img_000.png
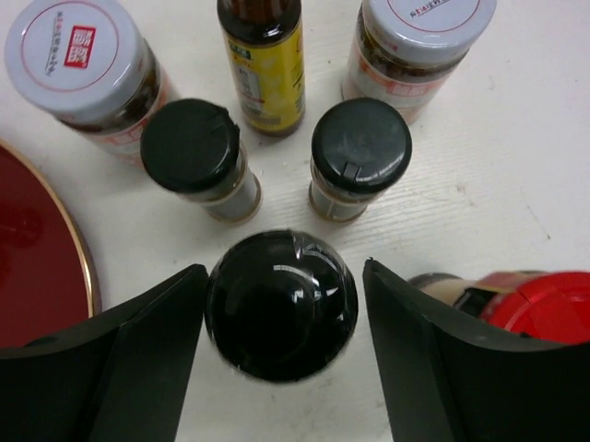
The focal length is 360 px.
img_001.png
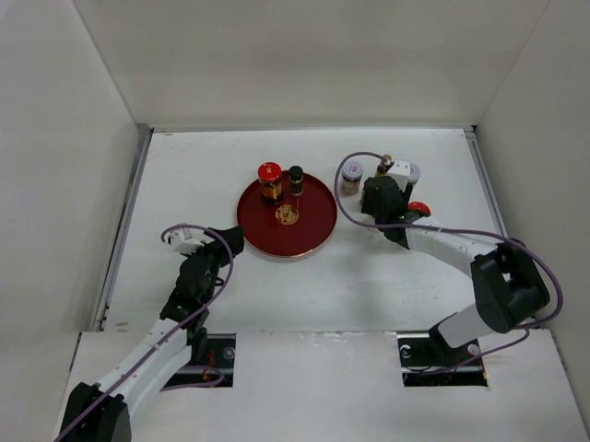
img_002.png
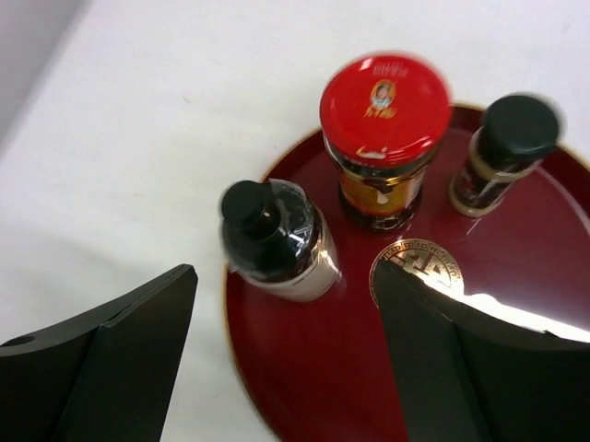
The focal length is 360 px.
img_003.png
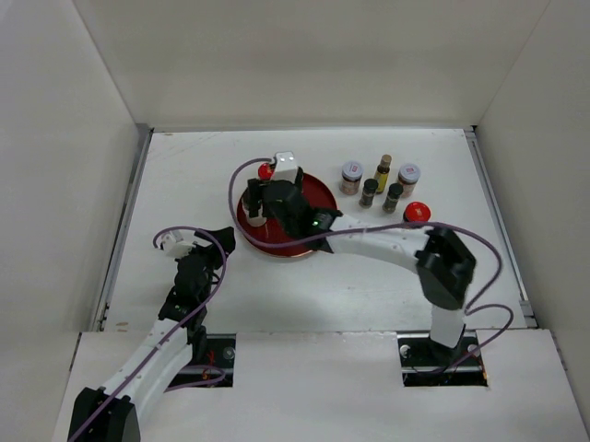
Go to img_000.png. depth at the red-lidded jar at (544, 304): 4 inches
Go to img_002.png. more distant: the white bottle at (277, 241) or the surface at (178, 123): the surface at (178, 123)
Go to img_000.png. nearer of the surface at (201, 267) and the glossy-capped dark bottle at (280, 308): the glossy-capped dark bottle at (280, 308)
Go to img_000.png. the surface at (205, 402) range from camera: 9 inches
